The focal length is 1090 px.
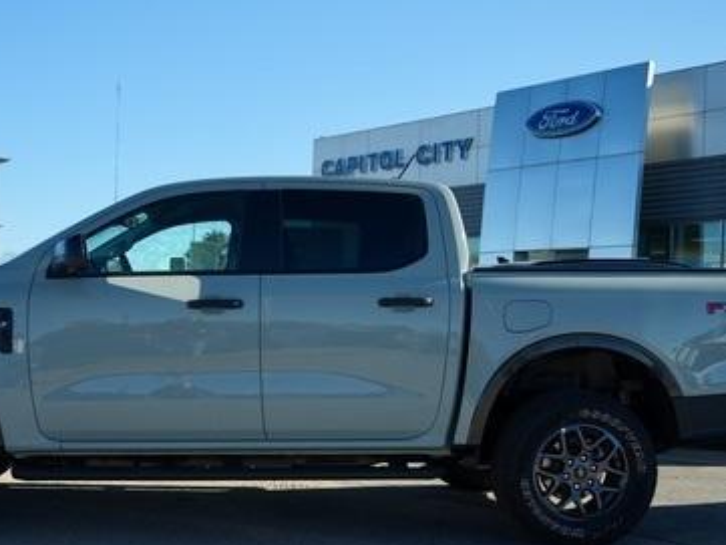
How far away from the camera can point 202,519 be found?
6628mm

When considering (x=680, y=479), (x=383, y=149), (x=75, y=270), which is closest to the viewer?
(x=75, y=270)

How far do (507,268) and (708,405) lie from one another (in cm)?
135

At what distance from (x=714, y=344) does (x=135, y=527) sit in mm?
3469

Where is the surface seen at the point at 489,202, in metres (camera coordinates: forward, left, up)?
(29.74, -3.34, 1.85)

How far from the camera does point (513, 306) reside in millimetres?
6166

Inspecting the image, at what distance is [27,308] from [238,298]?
115 cm

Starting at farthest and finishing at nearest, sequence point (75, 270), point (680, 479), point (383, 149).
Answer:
point (383, 149) → point (680, 479) → point (75, 270)

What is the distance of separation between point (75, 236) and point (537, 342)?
8.56 feet

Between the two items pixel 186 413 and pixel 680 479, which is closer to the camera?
pixel 186 413

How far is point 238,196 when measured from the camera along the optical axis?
6.27 metres

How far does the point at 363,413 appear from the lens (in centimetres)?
601

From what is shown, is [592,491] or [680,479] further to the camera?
[680,479]

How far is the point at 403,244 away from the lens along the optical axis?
6283mm

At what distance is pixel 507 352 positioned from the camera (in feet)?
20.0

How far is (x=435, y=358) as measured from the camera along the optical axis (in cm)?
606

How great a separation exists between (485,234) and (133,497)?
2304 cm

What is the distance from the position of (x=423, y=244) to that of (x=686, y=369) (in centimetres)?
162

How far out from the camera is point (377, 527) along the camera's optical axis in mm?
6609

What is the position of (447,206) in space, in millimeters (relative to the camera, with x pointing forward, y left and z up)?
(6478, -485, 383)

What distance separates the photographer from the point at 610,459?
6128 millimetres

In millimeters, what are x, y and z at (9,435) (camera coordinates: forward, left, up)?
(5767, 1920, -883)
